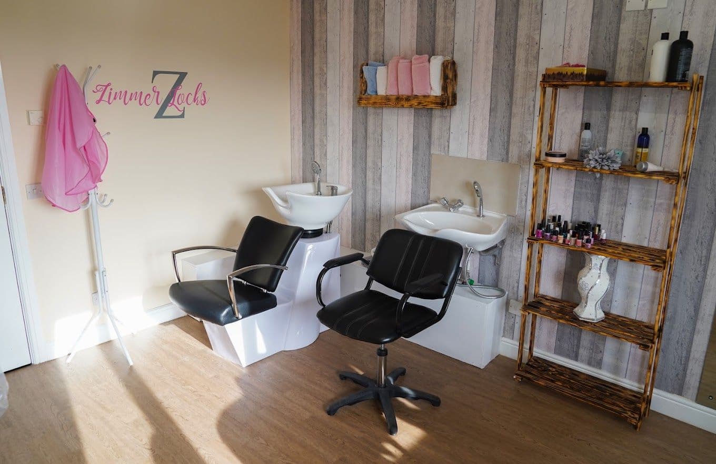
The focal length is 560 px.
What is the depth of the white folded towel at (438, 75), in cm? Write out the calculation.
Endpoints: (437, 55), (433, 95)
True size ~ 24.3 cm
Size in the image = sqrt((437 - 433)**2 + (95 - 55)**2) = 40 px
Depth = focal length * true size / size in the image = 560 * 24.3 / 40 = 340.2 cm
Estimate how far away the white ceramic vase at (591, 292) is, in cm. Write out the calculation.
Endpoints: (596, 255), (588, 321)
True size ~ 34.9 cm
Size in the image = sqrt((596 - 588)**2 + (321 - 255)**2) = 66 px
Depth = focal length * true size / size in the image = 560 * 34.9 / 66 = 296.1 cm
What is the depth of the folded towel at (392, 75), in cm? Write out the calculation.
Endpoints: (394, 56), (392, 95)
True size ~ 24.9 cm
Size in the image = sqrt((394 - 392)**2 + (95 - 56)**2) = 39 px
Depth = focal length * true size / size in the image = 560 * 24.9 / 39 = 357.5 cm
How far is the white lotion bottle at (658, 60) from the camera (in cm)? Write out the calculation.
Endpoints: (663, 32), (656, 82)
True size ~ 22.5 cm
Size in the image = sqrt((663 - 656)**2 + (82 - 32)**2) = 50 px
Depth = focal length * true size / size in the image = 560 * 22.5 / 50 = 252.0 cm
